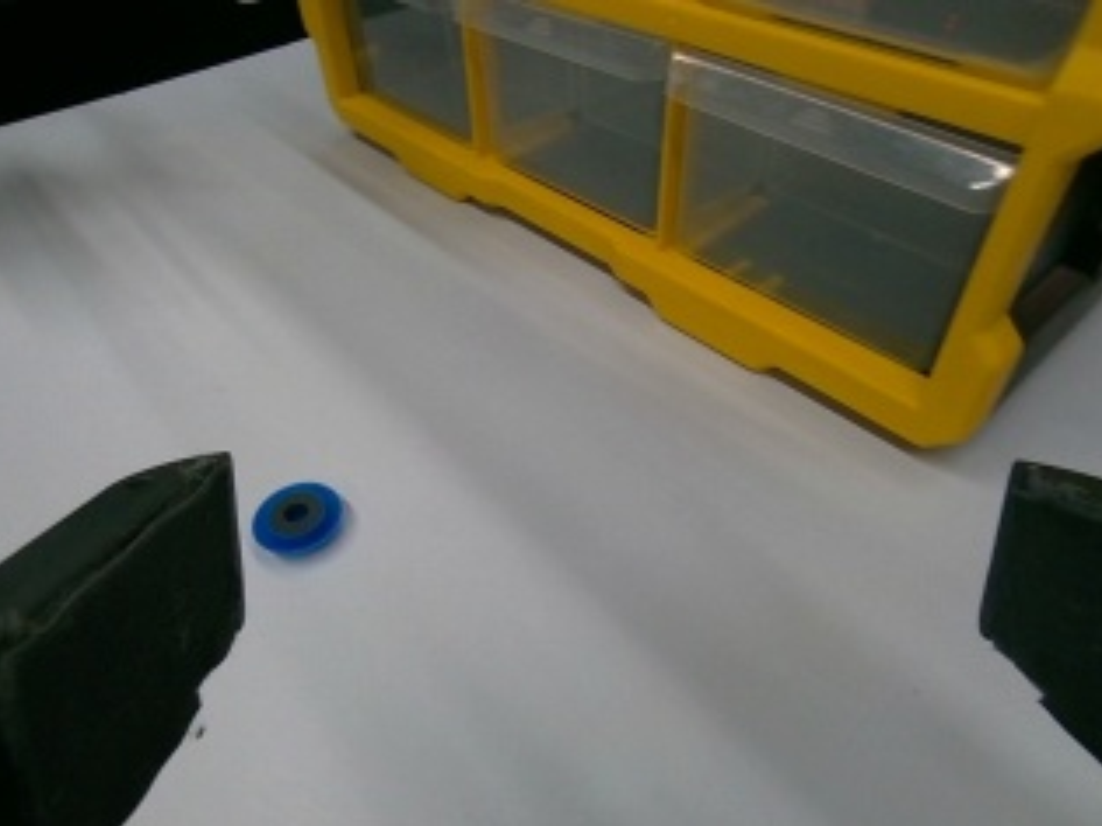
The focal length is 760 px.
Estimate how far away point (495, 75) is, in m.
0.35
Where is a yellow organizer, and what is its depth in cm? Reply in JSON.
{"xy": [799, 159], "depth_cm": 25.3}
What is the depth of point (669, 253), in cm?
31.5
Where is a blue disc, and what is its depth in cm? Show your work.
Location: (302, 516)
Endpoints: (253, 519), (341, 519)
Apparent size = 341 - 253 = 88 px
Actual size ≈ 2.9 cm
Distance = focal length × actual size / apparent size = 760 × 2.9 / 88 = 25.0 cm
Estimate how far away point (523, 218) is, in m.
0.39
